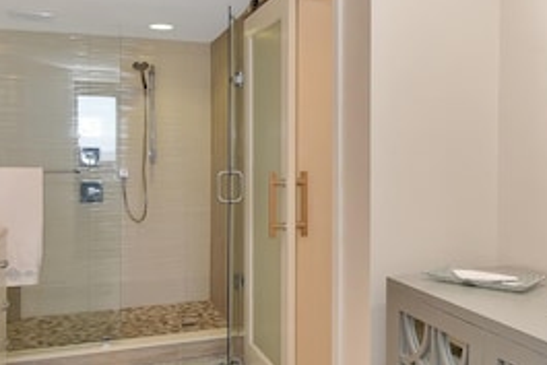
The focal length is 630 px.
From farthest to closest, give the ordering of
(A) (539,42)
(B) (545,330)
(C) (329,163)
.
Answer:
(C) (329,163) > (A) (539,42) > (B) (545,330)

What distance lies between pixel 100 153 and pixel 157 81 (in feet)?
2.81

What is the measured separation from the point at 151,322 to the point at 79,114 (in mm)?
1601

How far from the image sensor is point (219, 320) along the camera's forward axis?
15.8 feet

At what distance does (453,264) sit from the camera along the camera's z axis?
2.10 metres

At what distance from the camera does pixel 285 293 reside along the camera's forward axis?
3.20 m

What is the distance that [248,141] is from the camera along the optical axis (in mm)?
3872

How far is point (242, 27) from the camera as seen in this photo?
407cm

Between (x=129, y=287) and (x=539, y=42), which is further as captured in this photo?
(x=129, y=287)

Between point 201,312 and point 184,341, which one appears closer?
point 184,341

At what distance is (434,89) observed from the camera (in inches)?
81.5

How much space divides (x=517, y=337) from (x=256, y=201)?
2.50m

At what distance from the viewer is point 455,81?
6.87ft

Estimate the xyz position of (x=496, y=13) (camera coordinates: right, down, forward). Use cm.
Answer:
(79, -60, 213)

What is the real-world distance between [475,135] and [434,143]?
170mm

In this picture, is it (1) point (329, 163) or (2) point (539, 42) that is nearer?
(2) point (539, 42)

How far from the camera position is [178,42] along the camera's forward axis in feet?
17.0

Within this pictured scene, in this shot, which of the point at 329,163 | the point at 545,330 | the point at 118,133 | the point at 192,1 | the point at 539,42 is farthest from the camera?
the point at 118,133

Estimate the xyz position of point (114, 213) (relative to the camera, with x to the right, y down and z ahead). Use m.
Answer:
(-1.09, 0.22, 4.59)

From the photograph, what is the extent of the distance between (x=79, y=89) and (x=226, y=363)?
2.09 meters

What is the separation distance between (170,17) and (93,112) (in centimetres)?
84

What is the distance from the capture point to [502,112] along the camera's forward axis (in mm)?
2119

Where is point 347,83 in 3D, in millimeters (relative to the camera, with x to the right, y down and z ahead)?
(272, -352, 2206)
